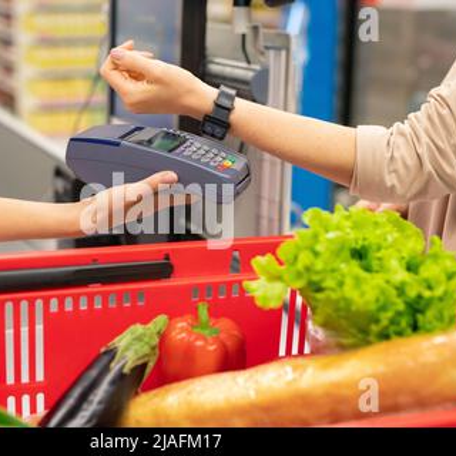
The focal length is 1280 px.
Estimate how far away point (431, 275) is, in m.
1.155
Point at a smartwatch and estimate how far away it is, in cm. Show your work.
Location: (220, 114)
Edges: (211, 137), (230, 89)
Span in the image = √((230 - 211)² + (137 - 89)²) = 52 px
Physical span ≈ 5.7 cm
Distance = focal length × physical span / span in the image = 1280 × 5.7 / 52 = 140.3 cm
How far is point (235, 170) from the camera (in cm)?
134.5
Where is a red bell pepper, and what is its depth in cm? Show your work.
Location: (200, 346)
Edges: (160, 355), (242, 337)
Span in the image = √((242 - 160)² + (355 - 337)²) = 84 px
Physical span ≈ 8.7 cm
Distance = focal length × physical span / span in the image = 1280 × 8.7 / 84 = 132.6 cm
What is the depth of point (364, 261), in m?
1.183
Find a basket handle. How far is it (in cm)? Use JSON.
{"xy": [34, 284], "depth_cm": 135.4}
